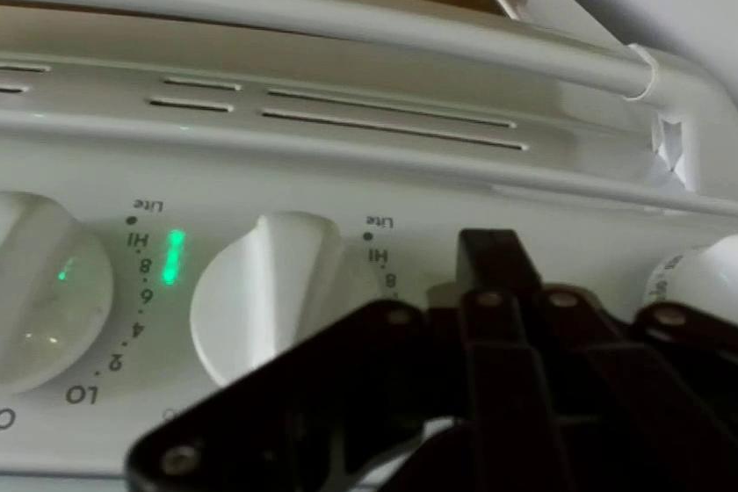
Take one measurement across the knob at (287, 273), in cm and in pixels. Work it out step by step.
Actual size ≈ 4.4 cm
Opposite edges: (191, 334), (340, 240)
Apparent size = √((340 − 191)² + (334 − 240)²) = 176 px
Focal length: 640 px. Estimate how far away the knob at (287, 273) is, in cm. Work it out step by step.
Distance from the camera = focal length × actual size ÷ apparent size = 640 × 4.4 ÷ 176 = 16.0 cm
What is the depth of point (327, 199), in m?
0.20
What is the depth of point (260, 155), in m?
0.23
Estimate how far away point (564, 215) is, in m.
0.22
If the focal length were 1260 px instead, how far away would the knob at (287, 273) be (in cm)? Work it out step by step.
Distance from the camera = focal length × actual size ÷ apparent size = 1260 × 4.4 ÷ 176 = 31.5 cm
